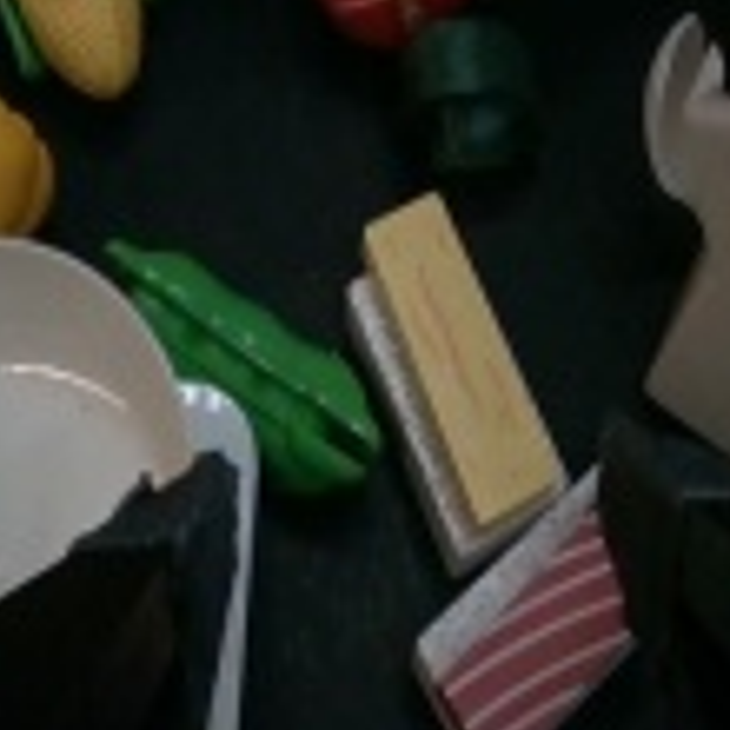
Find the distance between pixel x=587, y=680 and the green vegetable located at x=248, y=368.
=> Looks like 118 millimetres.
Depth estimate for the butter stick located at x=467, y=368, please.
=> The butter stick located at x=467, y=368 sits about 310 millimetres away.
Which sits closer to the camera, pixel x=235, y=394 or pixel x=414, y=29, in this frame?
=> Pixel x=235, y=394 is closest.
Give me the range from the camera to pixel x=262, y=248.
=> Its depth is about 357 millimetres.
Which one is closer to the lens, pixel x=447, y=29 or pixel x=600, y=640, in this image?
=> Closer: pixel x=600, y=640
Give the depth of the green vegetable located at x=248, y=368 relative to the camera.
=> 312 millimetres, roughly.
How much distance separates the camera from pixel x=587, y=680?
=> About 282 millimetres.
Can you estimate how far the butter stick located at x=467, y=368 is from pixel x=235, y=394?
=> 69 millimetres
